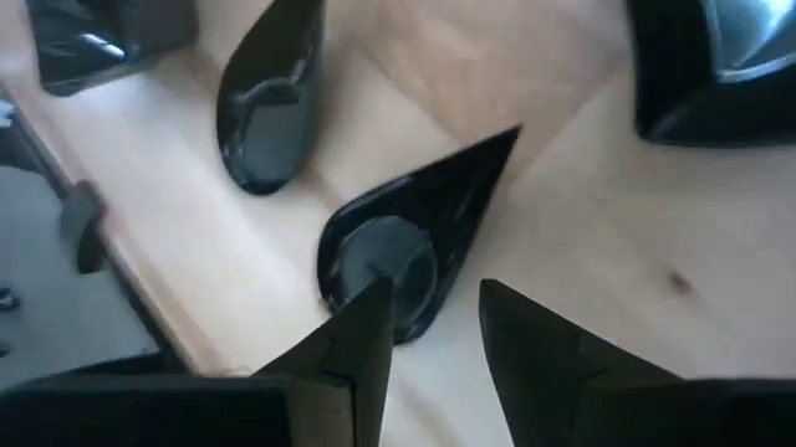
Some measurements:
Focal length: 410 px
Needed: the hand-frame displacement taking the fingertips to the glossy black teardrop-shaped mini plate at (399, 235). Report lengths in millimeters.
11 mm to the left, 12 mm up, 15 mm forward
